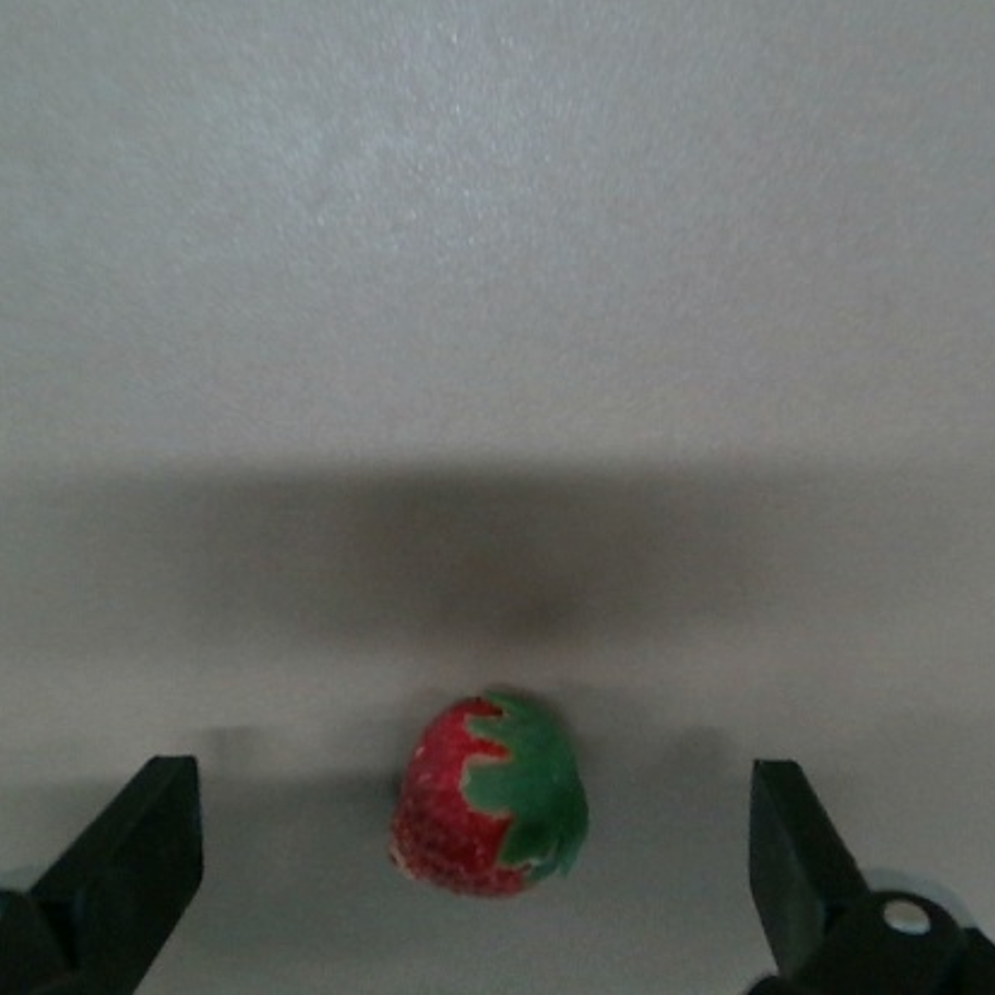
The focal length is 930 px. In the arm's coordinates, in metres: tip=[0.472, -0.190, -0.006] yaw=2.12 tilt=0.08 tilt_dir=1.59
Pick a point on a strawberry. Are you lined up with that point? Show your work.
Strawberry: pixel (493, 803)
Going straight down, the gripper lands at: (477, 780)
Offset right in the image ≈ 0.003 m
Offset up in the image ≈ 0.007 m, after correcting for the viewing angle (in raw pixels, the point is below the landing spot)
Image right, in the arm's axes = (cos(yaw), sin(yaw)) = (cos(2.12), sin(2.12)) = (-0.522, 0.853)
Image up, in the arm's axes = (-sin(yaw), cos(yaw)) = (-0.853, -0.522)
Move = offset right × image right + offset up × image up = 0.003 × (-0.522, 0.853) + 0.007 × (-0.853, -0.522) = (-0.008, -0.001) m
New position = tip + move = (0.472, -0.190) + (-0.008, -0.001) = (0.464, -0.191) m
Distance to move = √((-0.008)² + (-0.001)²) = 0.008 m
Lined up (within 0.02 m)? 0.008 < 0.02, so yes
